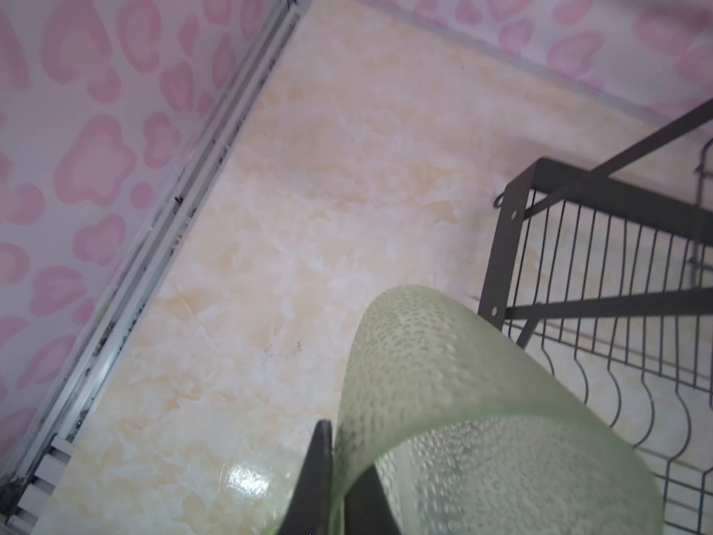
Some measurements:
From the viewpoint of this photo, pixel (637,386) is 13.6 inches away.
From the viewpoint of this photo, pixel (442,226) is 14.4 inches away.
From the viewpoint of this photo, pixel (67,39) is 8.8 inches away.
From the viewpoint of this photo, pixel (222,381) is 12.3 inches away.
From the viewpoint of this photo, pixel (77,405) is 12.4 inches away.
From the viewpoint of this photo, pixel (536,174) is 12.5 inches away.
